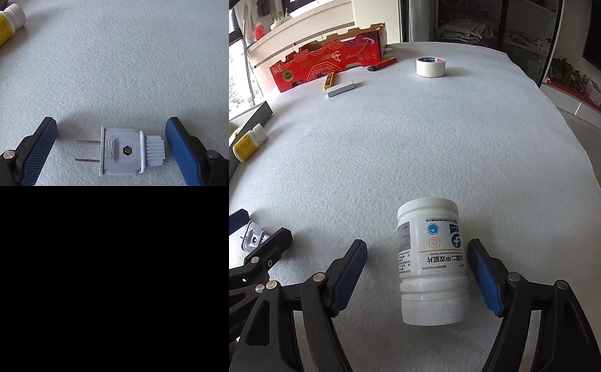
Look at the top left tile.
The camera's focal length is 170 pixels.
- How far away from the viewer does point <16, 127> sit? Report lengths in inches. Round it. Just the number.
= 5
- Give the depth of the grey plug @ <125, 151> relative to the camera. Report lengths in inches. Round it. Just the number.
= 4
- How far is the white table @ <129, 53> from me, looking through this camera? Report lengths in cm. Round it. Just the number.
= 16
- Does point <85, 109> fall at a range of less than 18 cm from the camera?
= yep
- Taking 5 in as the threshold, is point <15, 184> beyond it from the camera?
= nope
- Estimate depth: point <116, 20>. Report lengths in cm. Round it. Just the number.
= 18
